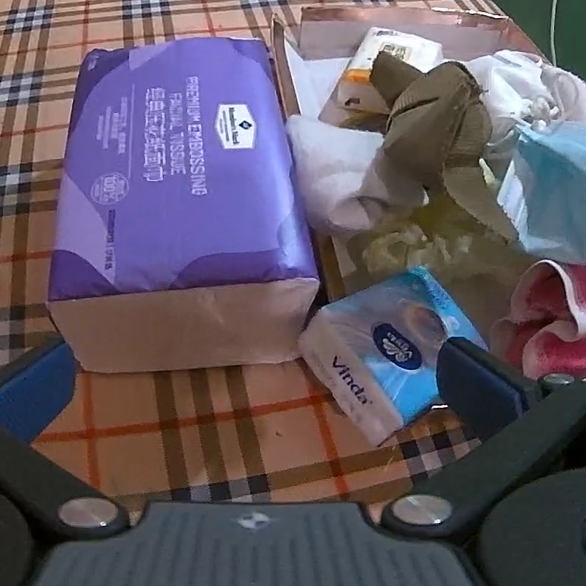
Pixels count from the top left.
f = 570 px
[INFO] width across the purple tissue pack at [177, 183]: 3.6 inches
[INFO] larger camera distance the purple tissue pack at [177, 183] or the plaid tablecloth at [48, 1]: The plaid tablecloth
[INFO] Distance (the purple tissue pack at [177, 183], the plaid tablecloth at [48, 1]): 12.6 inches
